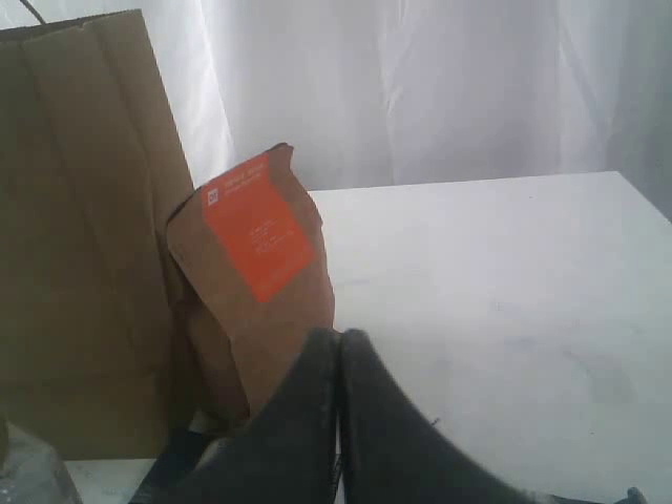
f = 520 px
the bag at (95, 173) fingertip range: 21.7 cm.
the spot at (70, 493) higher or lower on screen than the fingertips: Lower.
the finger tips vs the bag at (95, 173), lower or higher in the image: Lower.
